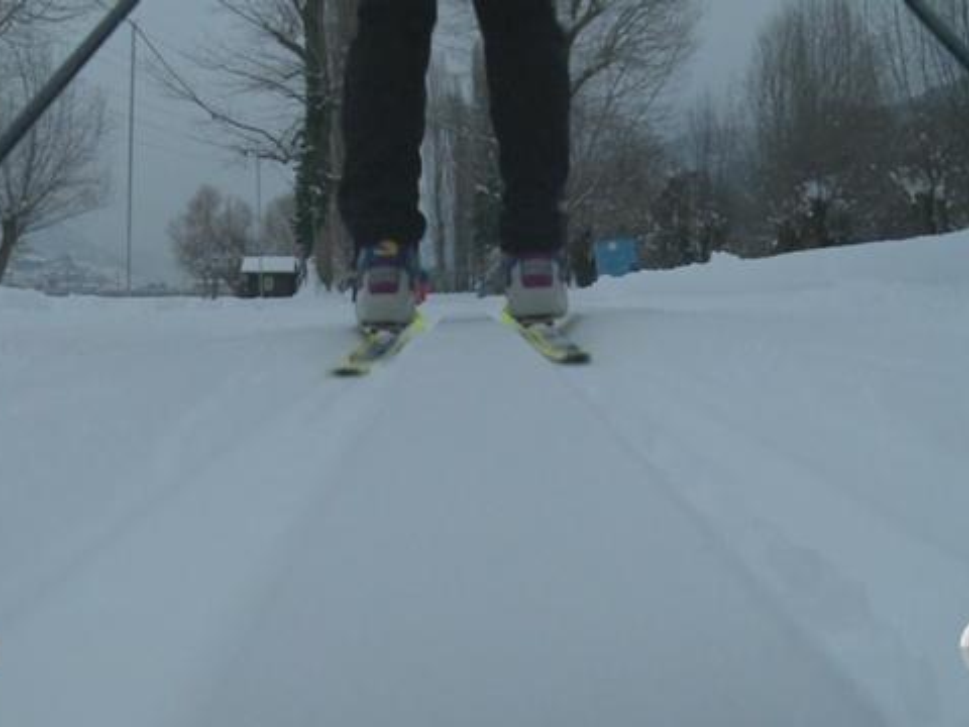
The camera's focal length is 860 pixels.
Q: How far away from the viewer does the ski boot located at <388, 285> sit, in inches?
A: About 69.1 in from the camera.
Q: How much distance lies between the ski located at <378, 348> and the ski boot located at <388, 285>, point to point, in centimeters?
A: 20.8 cm or so.
